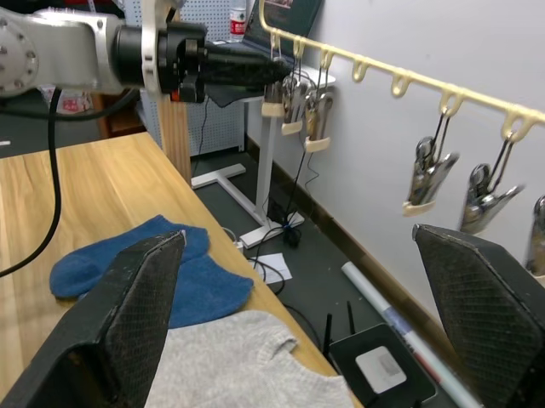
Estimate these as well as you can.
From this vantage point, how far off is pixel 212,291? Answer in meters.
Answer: Its depth is about 0.383 m.
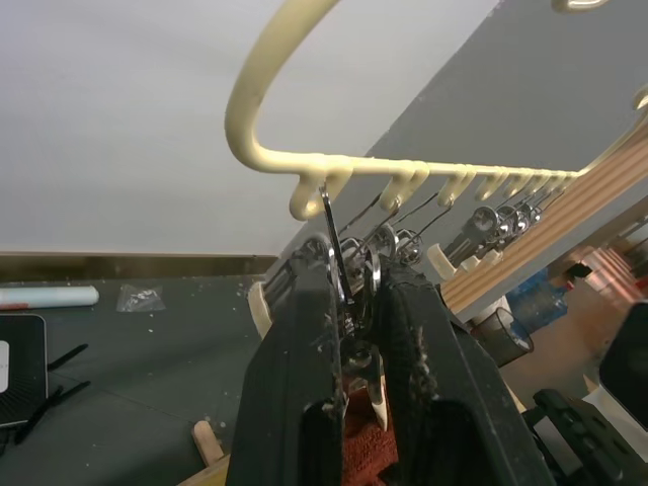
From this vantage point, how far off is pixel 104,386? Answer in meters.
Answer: Its depth is about 0.853 m.
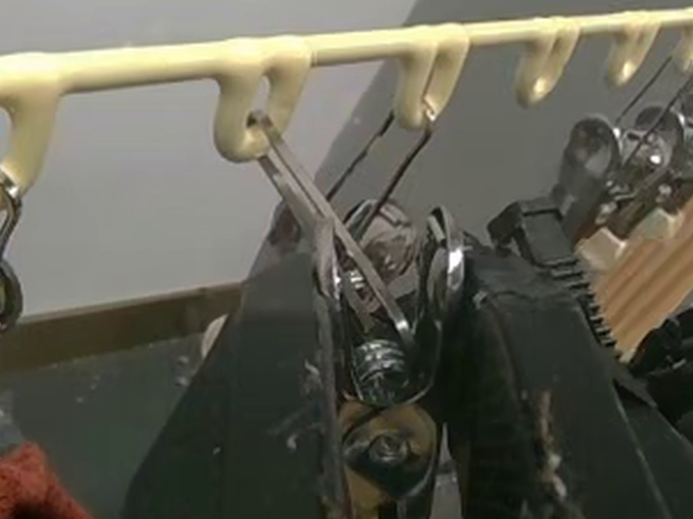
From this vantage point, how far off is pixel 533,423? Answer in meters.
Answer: Its depth is about 0.070 m.
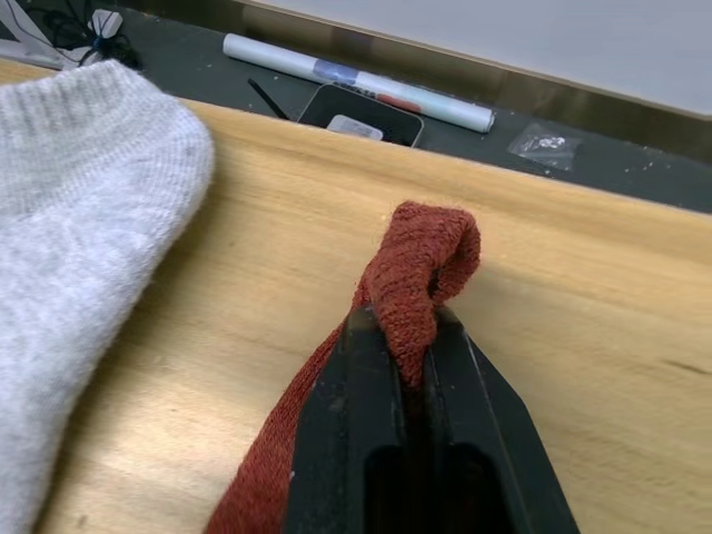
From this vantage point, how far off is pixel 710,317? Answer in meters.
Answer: Its depth is about 0.113 m.
